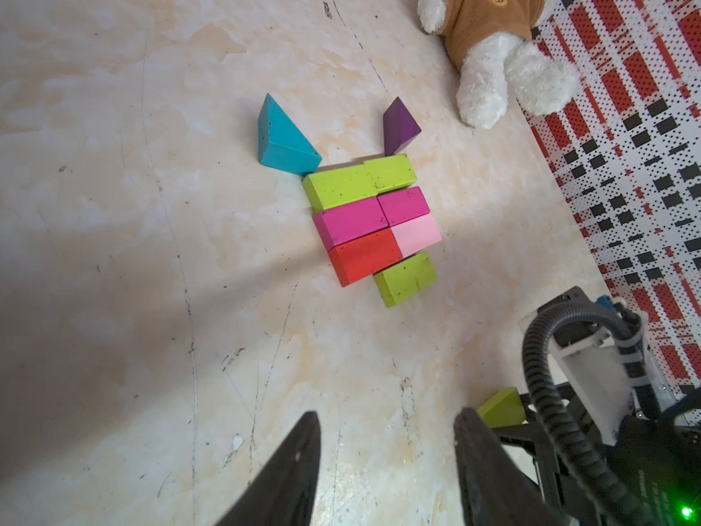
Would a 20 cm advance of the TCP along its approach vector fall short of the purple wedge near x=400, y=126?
yep
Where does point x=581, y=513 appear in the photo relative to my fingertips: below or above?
below
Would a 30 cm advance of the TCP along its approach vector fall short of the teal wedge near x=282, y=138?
nope
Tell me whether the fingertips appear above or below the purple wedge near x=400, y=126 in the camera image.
below
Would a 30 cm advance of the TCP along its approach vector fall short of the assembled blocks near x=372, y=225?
nope
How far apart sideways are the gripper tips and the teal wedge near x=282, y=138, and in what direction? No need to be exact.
left: 8 cm
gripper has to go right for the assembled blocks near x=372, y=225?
nope
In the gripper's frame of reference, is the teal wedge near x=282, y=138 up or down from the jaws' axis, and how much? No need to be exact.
up: 6 cm
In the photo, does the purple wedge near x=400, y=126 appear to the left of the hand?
nope
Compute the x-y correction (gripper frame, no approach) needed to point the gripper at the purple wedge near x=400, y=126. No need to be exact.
right: 1 cm / up: 6 cm
